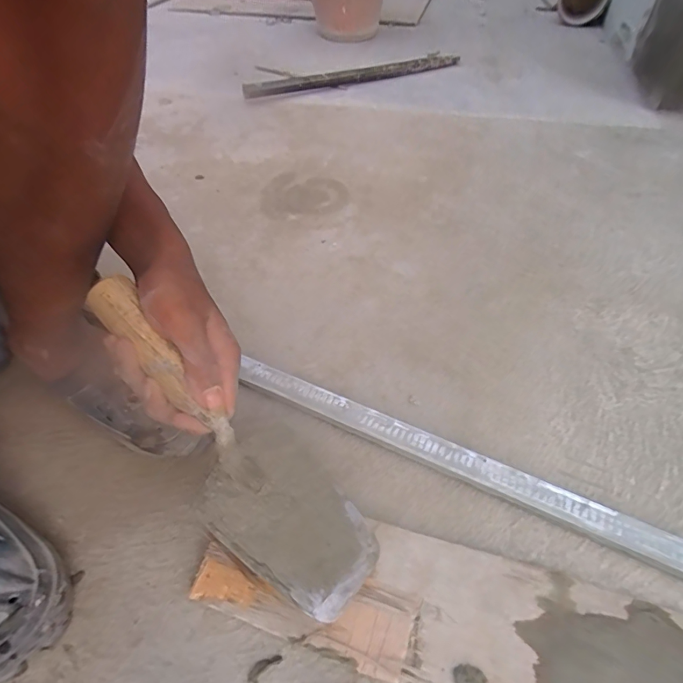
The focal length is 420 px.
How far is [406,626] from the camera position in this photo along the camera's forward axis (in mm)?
315

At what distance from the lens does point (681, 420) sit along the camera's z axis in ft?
1.378

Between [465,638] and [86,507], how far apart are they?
34.6 centimetres

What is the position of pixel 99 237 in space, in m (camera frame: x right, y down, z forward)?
(-0.172, -0.074, 0.296)

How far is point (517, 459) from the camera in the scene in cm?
40.1

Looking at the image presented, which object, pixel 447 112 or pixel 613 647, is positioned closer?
pixel 613 647

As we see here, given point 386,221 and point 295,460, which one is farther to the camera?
point 386,221

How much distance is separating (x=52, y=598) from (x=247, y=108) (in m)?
0.831

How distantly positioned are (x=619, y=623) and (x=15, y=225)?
1.627ft

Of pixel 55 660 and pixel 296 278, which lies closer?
pixel 55 660

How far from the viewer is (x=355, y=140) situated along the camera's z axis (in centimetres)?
75.4

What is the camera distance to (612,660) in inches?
11.80

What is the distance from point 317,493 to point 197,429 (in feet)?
0.345

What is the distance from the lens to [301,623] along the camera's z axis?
31.5 cm

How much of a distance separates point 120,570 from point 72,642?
0.054 m

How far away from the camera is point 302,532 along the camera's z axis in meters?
0.305

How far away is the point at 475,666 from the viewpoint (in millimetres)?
300

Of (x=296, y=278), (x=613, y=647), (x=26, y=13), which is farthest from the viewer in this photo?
(x=296, y=278)

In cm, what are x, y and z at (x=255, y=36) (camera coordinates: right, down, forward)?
(-24.1, -85.7, 116.6)

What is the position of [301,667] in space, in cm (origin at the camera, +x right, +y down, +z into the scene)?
(-3.0, 24.4, 31.1)

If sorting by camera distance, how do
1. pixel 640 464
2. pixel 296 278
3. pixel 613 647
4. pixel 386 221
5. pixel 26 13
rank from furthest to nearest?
pixel 386 221, pixel 296 278, pixel 640 464, pixel 613 647, pixel 26 13

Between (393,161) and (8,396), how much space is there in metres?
0.636

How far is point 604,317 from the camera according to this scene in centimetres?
50.3
